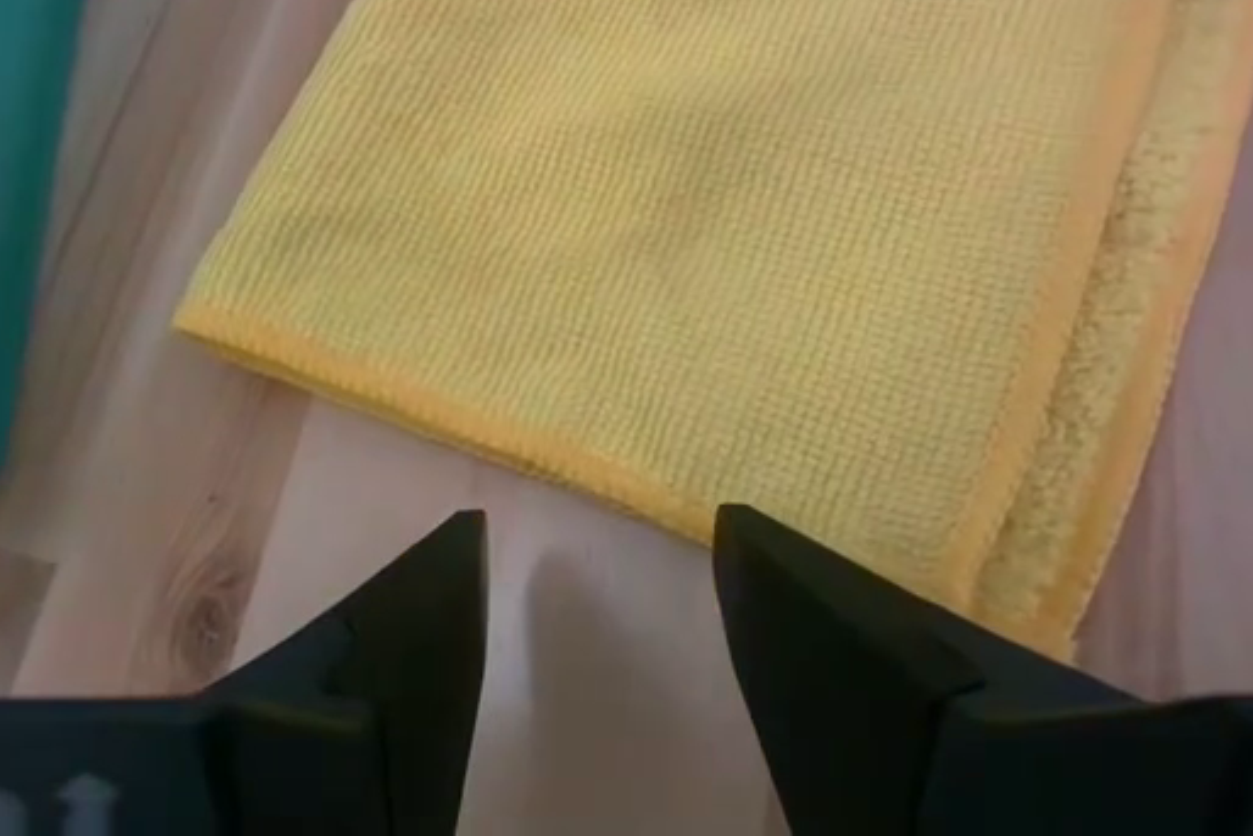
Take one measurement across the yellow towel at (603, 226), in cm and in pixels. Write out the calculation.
Real span ≈ 14.0 cm
Edges: (255, 177), (1100, 296)
Span in pixels = √((1100 - 255)² + (296 - 177)²) = 853 px
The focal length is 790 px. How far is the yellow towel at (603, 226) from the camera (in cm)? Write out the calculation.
Distance from the camera = focal length × real span / span in pixels = 790 × 14.0 / 853 = 13.0 cm
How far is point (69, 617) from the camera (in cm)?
14.4
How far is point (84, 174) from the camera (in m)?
0.185
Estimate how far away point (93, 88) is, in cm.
19.5
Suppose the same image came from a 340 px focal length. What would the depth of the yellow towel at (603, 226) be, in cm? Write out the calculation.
Distance from the camera = focal length × real span / span in pixels = 340 × 14.0 / 853 = 5.6 cm
